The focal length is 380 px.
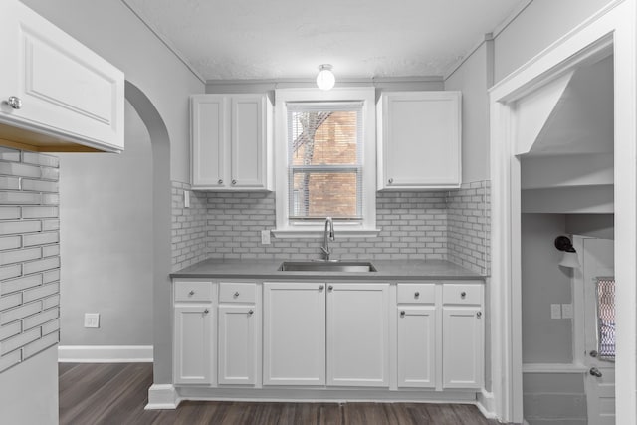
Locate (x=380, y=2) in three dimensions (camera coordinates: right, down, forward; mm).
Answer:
(364, -1228, 2217)

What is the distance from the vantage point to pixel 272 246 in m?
3.49

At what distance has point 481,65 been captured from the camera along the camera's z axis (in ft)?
8.86

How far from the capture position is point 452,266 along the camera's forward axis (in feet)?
10.2

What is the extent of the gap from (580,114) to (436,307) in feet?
4.87

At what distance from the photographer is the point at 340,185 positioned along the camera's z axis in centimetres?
351

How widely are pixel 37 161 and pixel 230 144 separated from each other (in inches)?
65.7

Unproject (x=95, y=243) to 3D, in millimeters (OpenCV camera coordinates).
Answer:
(-2051, 283, 3479)

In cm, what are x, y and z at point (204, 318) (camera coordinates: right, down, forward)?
(-83, 77, 276)

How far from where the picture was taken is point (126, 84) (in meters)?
2.26

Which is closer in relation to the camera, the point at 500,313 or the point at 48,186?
the point at 48,186

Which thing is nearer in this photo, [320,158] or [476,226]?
[476,226]

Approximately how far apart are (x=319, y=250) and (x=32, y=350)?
7.45 ft

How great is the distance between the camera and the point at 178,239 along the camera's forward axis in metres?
2.88

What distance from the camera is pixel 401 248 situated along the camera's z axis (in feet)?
11.4

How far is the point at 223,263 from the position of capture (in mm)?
3268

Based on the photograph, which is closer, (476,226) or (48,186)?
(48,186)

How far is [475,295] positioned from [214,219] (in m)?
2.29

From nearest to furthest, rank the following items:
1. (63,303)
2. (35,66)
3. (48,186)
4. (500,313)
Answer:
(35,66) < (48,186) < (500,313) < (63,303)

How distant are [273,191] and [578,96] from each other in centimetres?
235

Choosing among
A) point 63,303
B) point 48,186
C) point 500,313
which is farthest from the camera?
point 63,303

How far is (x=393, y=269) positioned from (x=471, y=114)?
4.34ft

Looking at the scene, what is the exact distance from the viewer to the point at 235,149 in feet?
10.3
